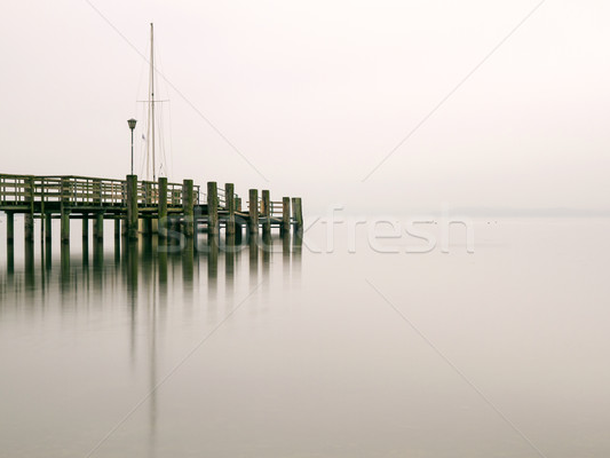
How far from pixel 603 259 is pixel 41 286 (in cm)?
2259

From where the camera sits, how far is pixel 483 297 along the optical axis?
14590mm

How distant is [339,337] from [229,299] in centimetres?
437

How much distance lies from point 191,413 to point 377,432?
1.58 metres

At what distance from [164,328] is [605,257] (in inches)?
972

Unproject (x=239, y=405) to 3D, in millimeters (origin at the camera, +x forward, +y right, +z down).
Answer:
(5763, -574, 1556)

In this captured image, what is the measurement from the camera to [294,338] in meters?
9.21

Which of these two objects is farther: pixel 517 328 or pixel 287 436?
pixel 517 328

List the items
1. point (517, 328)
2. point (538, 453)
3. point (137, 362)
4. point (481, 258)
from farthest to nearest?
point (481, 258) → point (517, 328) → point (137, 362) → point (538, 453)

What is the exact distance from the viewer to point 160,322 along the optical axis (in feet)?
33.7

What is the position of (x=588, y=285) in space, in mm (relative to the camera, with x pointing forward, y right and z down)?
(17544, 7661, 1530)

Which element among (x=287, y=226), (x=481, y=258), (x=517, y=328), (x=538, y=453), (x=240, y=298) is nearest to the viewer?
(x=538, y=453)

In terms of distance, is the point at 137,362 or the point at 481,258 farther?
the point at 481,258

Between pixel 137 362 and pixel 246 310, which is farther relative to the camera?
pixel 246 310

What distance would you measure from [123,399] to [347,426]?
2104mm

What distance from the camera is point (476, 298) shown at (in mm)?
14414

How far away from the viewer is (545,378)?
7.04 m

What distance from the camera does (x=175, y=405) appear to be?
18.8 feet

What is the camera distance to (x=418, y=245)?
3769 centimetres

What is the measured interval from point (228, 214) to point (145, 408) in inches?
1272

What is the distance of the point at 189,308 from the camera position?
466 inches

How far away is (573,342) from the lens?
9.34m

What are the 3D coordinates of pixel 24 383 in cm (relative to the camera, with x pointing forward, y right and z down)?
(647, -275, 151)
